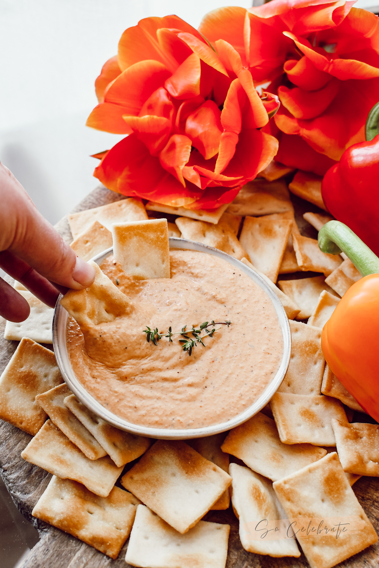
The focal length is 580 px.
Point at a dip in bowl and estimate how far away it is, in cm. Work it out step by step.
Position in the image: (165, 365)
Opposite edges: (64, 380), (286, 319)
Apparent span = √((286 - 64)² + (380 - 319)²) = 230 px
Real span ≈ 11.9 cm
Distance from the camera = focal length × real span / apparent span = 580 × 11.9 / 230 = 30.0 cm
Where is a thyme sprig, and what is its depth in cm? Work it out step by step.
Position in the image: (185, 334)
Opposite edges: (146, 339), (228, 326)
Apparent span = √((228 - 146)² + (339 - 326)²) = 83 px
Real span ≈ 4.3 cm
Distance from the camera = focal length × real span / apparent span = 580 × 4.3 / 83 = 30.0 cm
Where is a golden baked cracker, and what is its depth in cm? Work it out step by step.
Position in the image: (176, 482)
Opposite edges: (132, 468), (218, 497)
Apparent span = √((218 - 132)² + (497 - 468)²) = 91 px
Real span ≈ 4.5 cm
Distance from the camera = focal length × real span / apparent span = 580 × 4.5 / 91 = 28.7 cm
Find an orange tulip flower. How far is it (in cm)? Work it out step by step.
Position in the image: (180, 118)
Opposite edges: (129, 27), (228, 201)
Apparent span = √((228 - 129)² + (201 - 27)²) = 200 px
Real span ≈ 12.7 cm
Distance from the camera = focal length × real span / apparent span = 580 × 12.7 / 200 = 36.8 cm
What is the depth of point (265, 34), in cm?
38.4
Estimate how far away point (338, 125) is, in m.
0.393
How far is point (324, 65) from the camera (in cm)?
36.3
